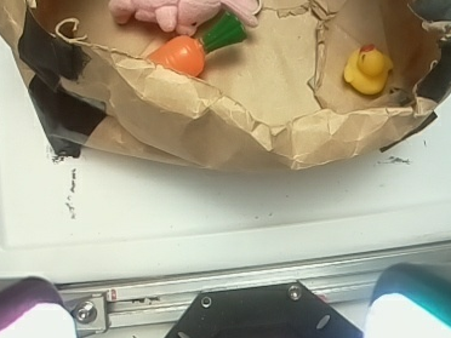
What does the yellow duck measure across in mm? No need to be exact.
About 32 millimeters.
depth from camera for the yellow duck
I need it in mm. No need to be exact.
It's about 277 millimeters away.
Estimate how far the yellow duck at pixel (366, 70) lies from the brown paper bag at pixel (272, 106) in the physical scene. I need it in mm. No need to be exact.
Just about 70 millimeters.
